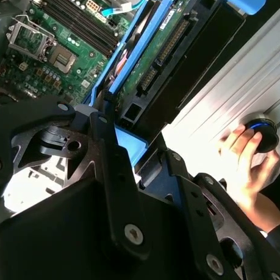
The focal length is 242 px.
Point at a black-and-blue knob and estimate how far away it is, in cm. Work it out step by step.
Location: (261, 132)
Endpoints: (253, 113), (272, 149)
Size in the image = √((272 − 253)² + (149 − 113)²) = 41 px
Actual size ≈ 7.5 cm
Depth = focal length × actual size ÷ size in the image = 242 × 7.5 ÷ 41 = 44.3 cm
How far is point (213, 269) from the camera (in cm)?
6.9
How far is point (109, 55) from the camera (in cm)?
41.0
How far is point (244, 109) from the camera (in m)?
0.460
